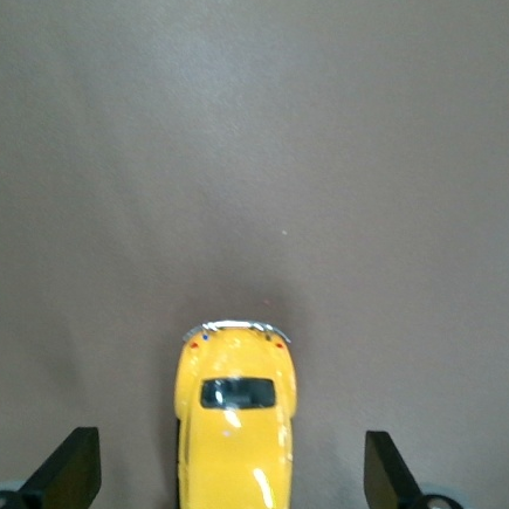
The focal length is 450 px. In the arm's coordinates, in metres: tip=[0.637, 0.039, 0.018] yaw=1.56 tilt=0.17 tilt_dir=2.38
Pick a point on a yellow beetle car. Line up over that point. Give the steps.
Yellow beetle car: at (235, 385)
Spot straight below the gripper: (236, 441)
Gap right in the image: about 0.000 m
Gap up in the image: about 0.021 m
Image right, in the arm's axes = (cos(yaw), sin(yaw)) = (cos(1.56), sin(1.56)) = (0.011, 1.000)
Image up, in the arm's axes = (-sin(yaw), cos(yaw)) = (-1.000, 0.011)
Move = gap right * image right + gap up * image up = 0.000 * (0.011, 1.000) + 0.021 * (-1.000, 0.011) = (-0.021, 0.000) m
Goal = tip + move = (0.637, 0.039) + (-0.021, 0.000) = (0.616, 0.039) m
Distance to move = sqrt((-0.021)^2 + 0.000^2) = 0.021 m
Lined up to begin with (within 0.02 m)? 0.021 >= 0.02, so no
